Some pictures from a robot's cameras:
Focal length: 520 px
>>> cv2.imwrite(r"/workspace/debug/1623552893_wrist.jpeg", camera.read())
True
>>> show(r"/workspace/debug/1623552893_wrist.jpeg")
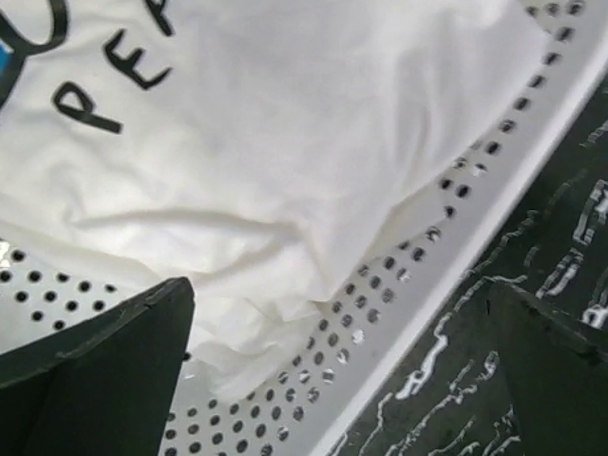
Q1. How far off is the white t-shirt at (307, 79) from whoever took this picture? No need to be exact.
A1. Approximately 24 cm

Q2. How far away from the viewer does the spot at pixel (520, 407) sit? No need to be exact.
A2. Approximately 12 cm

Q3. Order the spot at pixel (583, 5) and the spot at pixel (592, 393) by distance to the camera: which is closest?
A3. The spot at pixel (592, 393)

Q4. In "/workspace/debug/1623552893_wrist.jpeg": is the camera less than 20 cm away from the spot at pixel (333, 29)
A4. No

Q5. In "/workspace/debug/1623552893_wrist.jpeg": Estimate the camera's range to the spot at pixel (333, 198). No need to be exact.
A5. Approximately 24 cm

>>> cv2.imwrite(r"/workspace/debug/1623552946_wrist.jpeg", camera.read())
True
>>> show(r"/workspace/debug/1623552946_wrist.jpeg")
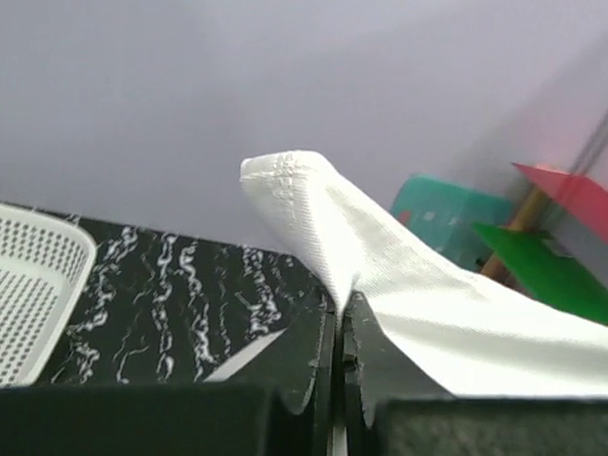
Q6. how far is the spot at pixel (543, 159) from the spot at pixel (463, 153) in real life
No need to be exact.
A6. Approximately 20 cm

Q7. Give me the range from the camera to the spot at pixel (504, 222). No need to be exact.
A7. Approximately 119 cm

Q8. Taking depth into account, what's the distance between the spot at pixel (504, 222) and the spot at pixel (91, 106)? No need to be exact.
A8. Approximately 90 cm

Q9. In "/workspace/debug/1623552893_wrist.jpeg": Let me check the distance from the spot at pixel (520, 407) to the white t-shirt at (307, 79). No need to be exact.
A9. Approximately 17 cm

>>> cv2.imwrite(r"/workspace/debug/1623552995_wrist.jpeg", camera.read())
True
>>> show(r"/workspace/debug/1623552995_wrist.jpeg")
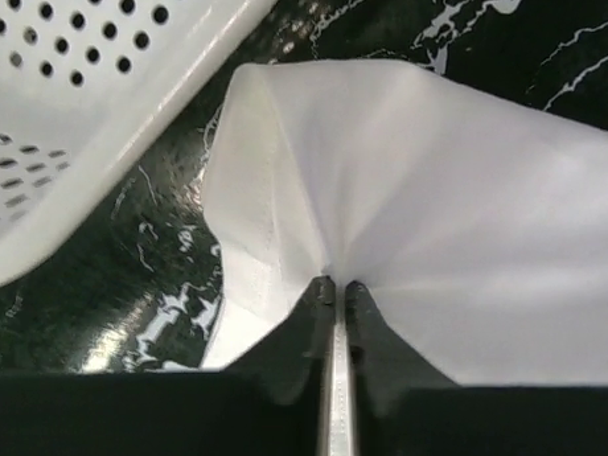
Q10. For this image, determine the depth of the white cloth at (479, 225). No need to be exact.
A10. Approximately 18 cm

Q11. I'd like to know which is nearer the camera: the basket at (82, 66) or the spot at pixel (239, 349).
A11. The basket at (82, 66)

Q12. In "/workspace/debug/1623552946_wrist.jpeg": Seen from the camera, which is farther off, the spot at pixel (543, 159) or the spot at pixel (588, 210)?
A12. The spot at pixel (543, 159)

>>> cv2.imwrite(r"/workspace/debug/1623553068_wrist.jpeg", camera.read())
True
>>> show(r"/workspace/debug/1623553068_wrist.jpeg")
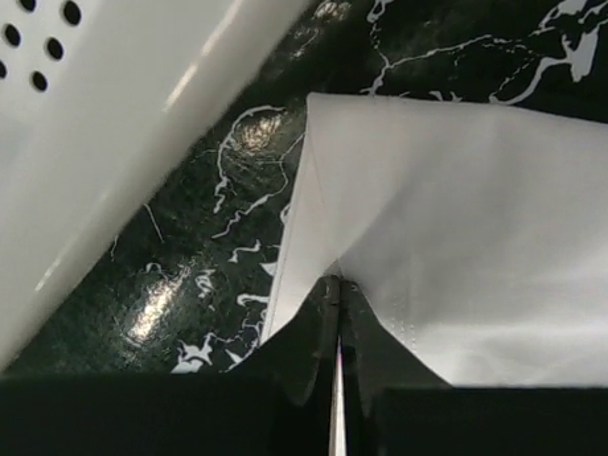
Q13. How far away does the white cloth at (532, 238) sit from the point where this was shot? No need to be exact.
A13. Approximately 12 cm

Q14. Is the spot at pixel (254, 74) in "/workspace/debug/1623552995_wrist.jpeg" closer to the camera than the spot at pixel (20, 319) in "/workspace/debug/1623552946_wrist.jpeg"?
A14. Yes

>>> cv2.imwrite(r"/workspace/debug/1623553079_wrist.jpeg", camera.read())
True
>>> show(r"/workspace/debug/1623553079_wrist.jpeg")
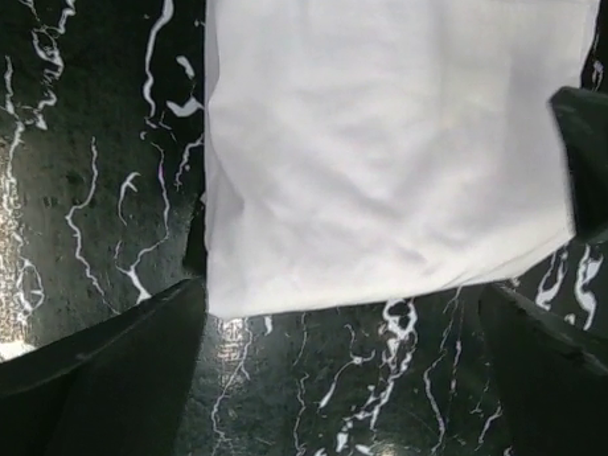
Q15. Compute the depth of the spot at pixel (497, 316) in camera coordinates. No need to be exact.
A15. Approximately 13 cm

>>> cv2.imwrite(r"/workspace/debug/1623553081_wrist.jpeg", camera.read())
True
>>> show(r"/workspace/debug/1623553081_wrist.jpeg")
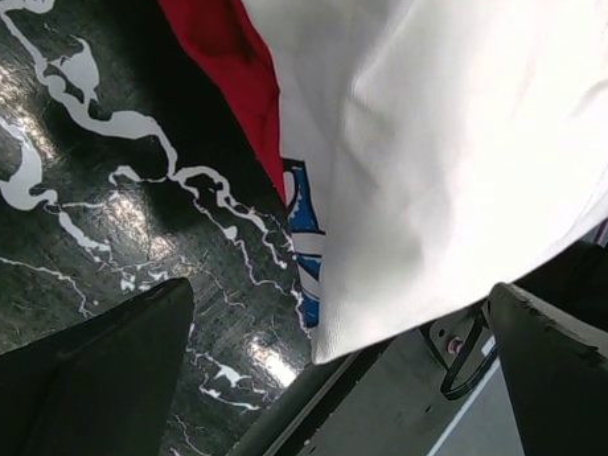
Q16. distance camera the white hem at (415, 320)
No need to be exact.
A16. Approximately 18 cm

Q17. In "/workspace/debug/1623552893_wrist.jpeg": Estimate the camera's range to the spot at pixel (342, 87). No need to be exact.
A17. Approximately 24 cm

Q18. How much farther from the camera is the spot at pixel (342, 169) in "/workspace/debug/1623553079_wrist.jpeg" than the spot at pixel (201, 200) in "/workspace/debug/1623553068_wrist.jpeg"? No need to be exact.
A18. 13 cm

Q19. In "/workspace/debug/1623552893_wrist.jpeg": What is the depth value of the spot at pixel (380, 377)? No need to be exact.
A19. Approximately 23 cm

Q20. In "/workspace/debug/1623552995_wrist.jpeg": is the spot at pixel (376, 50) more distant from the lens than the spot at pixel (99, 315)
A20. No

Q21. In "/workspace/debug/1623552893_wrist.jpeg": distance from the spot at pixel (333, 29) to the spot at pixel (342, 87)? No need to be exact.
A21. Approximately 3 cm

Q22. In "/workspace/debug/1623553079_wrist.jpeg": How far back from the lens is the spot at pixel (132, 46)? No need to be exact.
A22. Approximately 26 cm

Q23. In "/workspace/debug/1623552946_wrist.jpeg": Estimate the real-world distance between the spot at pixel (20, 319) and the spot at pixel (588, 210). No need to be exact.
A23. Approximately 94 cm

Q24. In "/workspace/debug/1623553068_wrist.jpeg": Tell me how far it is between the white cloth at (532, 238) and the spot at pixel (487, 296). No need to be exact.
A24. Approximately 2 cm

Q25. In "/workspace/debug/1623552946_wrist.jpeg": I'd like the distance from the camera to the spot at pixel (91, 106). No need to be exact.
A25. Approximately 86 cm

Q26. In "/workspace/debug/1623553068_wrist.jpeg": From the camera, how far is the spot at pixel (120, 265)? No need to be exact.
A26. Approximately 18 cm

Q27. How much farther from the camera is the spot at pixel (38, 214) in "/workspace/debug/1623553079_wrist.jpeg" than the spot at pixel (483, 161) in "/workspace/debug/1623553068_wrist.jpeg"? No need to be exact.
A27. 14 cm

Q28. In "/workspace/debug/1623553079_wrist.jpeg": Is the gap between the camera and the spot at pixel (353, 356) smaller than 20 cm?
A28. No

